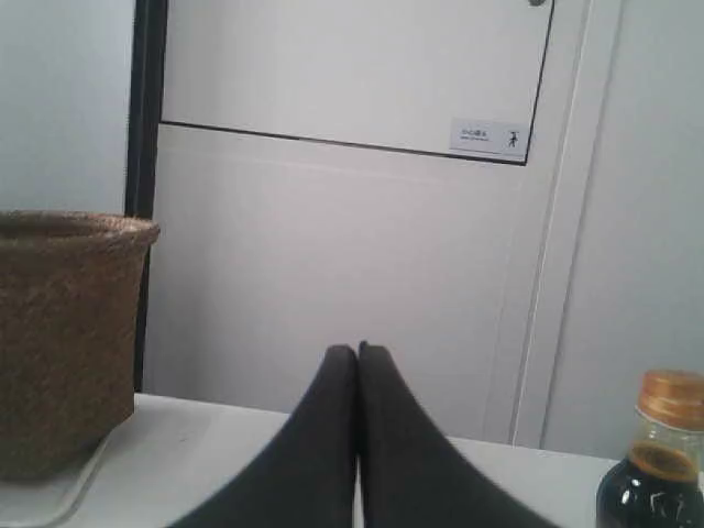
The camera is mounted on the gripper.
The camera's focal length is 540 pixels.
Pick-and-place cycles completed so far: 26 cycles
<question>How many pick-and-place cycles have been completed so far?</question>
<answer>26 cycles</answer>
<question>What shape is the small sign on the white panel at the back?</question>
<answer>The sign is rectangular.</answer>
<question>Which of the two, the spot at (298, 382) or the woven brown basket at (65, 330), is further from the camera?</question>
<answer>The spot at (298, 382).</answer>
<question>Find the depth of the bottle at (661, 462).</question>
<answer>36.7 cm.</answer>
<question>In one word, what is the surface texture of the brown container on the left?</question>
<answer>Rough</answer>
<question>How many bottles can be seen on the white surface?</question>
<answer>There is one bottle.</answer>
